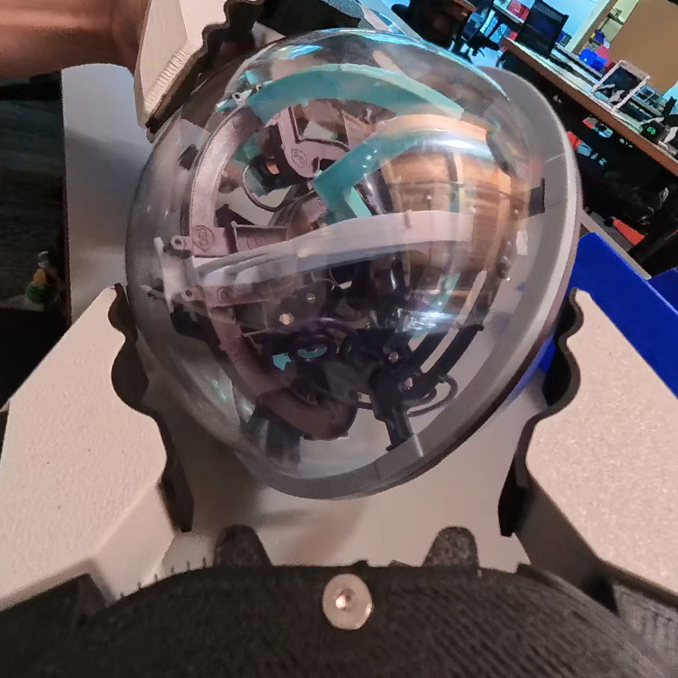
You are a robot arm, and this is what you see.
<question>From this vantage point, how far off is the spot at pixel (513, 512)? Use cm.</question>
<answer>Roughly 7.7 centimetres</answer>
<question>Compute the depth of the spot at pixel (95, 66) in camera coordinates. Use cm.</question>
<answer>Roughly 31.9 centimetres</answer>
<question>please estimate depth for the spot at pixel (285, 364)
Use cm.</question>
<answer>Roughly 11.2 centimetres</answer>
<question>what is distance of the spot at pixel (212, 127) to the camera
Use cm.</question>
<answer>Roughly 11.7 centimetres</answer>
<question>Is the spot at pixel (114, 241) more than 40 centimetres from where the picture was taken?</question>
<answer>No</answer>
